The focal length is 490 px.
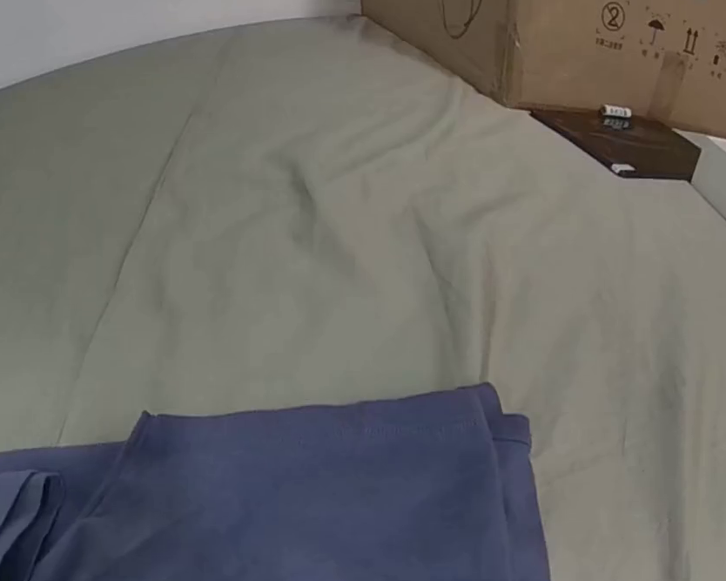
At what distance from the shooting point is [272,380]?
0.866ft

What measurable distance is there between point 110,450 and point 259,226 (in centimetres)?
21.1

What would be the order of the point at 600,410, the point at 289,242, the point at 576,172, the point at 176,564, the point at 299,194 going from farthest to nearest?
the point at 576,172
the point at 299,194
the point at 289,242
the point at 600,410
the point at 176,564

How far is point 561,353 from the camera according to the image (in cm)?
29.7

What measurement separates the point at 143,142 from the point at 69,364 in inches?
12.77

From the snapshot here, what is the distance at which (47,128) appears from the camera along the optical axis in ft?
1.89

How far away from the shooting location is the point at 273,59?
72.6 centimetres

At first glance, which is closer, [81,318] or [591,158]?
[81,318]

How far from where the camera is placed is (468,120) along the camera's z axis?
0.55m

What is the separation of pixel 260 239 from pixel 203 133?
221 mm

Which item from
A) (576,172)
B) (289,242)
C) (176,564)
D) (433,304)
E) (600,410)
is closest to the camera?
(176,564)

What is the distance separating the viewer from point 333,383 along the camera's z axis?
265 millimetres

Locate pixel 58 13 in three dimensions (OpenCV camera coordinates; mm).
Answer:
(-558, -623, 813)

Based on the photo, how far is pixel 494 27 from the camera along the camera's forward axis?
1.924 ft

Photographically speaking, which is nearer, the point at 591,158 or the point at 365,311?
the point at 365,311

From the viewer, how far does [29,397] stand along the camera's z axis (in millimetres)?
241

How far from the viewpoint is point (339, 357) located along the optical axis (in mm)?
279

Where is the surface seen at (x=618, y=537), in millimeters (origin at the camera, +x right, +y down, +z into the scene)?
(135, 109, 210)

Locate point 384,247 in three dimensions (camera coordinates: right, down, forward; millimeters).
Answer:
(16, -30, 357)

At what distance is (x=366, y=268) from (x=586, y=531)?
8.22 inches

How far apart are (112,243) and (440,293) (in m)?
0.25

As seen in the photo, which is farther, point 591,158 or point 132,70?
point 132,70

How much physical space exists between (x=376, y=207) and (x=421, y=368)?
16.1cm
